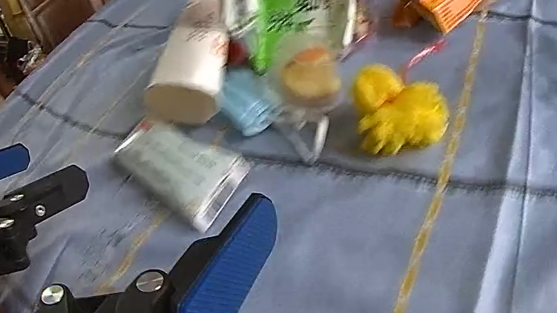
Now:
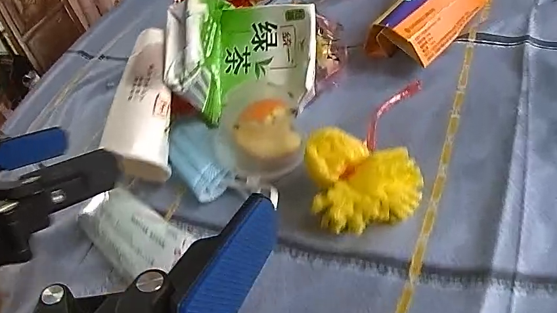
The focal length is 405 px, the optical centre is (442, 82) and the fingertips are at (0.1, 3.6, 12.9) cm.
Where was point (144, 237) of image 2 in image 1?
[192, 161]
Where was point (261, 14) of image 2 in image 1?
out of view
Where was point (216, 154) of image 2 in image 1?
[263, 94]
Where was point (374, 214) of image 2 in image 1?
[410, 135]
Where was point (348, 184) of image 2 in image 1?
[390, 109]
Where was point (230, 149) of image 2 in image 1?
[277, 90]
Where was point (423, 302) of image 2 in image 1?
[450, 207]
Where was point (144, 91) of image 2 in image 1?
[204, 33]
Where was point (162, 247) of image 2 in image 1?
[211, 168]
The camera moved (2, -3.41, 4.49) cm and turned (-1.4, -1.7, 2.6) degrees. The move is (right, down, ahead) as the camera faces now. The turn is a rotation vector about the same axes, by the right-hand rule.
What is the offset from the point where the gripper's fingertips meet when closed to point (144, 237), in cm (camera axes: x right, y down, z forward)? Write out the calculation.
In image 1: (192, 161)
Lens distortion: too large to triangulate
Depth ~ 15.5 cm
Right of the camera ~ -15.4 cm
Down from the camera ~ 8.0 cm
From the fingertips = (right, down, depth) - fingertips = (-15.4, 8.0, 15.5) - (0.1, 3.6, 12.9) = (-15.5, 4.4, 2.6) cm
Between the fingers? no
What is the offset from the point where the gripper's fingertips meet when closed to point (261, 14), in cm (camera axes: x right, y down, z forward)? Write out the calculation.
In image 1: out of view, so can't triangulate
Depth ~ 24.4 cm
Right of the camera ~ -11.9 cm
Down from the camera ~ -4.5 cm
From the fingertips = (right, down, depth) - fingertips = (-11.9, -4.5, 24.4) - (0.1, 3.6, 12.9) = (-12.0, -8.1, 11.5) cm
Between the fingers? no
